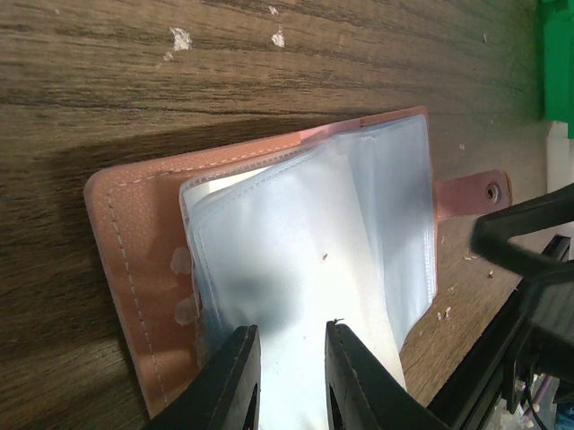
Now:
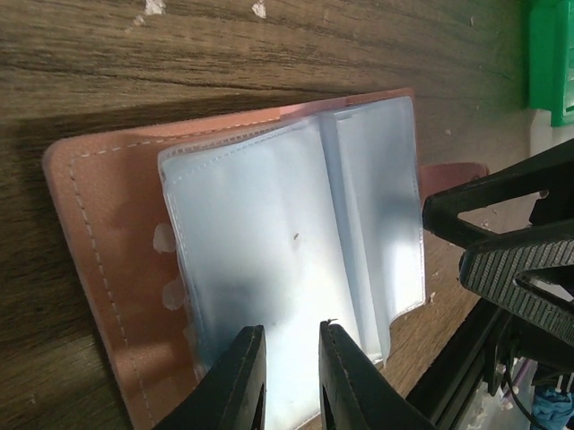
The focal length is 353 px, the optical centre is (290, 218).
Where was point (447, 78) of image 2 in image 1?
[460, 94]
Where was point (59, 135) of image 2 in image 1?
[95, 165]
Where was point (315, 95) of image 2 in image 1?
[331, 117]
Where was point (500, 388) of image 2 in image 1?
[519, 405]
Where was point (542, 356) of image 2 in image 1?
[563, 372]
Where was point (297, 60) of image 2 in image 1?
[313, 85]
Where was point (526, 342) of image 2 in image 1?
[547, 358]
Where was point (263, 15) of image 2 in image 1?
[281, 44]
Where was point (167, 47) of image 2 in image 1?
[193, 79]
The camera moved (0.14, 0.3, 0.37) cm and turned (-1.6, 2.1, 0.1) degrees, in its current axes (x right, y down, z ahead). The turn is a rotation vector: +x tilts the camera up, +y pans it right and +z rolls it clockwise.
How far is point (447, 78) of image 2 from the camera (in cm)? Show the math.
In image 1: (460, 94)
Lens distortion: small
Without the rotation = (460, 94) rotated by (1.6, -2.1, -0.1) degrees = (446, 85)
Parallax in y = 85 - 78 = 7 px, too small to triangulate
Depth by eye ≈ 20.6 cm
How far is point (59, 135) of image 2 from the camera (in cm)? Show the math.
In image 1: (95, 165)
Lens distortion: small
Without the rotation = (95, 165) rotated by (1.6, -2.1, -0.1) degrees = (77, 154)
Parallax in y = 154 - 135 = 19 px
Pixels from centre = 154 - 218 = -64 px
Depth = (focal length * move down - pixels from centre * move ahead) / parallax = (353 * 0.3 - (-64) * 0.37) / 19 = (105.9 - (-23.68)) / 19 = 129.58 / 19 = 6.8 cm
